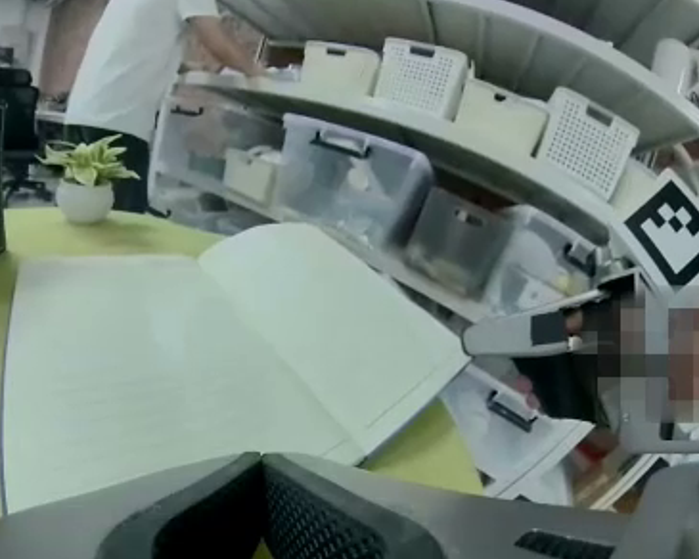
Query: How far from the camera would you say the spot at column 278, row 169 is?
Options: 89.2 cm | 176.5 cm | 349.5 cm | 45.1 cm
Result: 89.2 cm
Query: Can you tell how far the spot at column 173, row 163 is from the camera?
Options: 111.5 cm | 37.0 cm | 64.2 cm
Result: 111.5 cm
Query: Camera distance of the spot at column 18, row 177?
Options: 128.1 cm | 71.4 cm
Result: 128.1 cm
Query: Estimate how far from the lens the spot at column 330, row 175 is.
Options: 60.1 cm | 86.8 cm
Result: 86.8 cm
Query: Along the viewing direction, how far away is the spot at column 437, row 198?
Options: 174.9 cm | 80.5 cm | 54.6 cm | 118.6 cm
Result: 80.5 cm
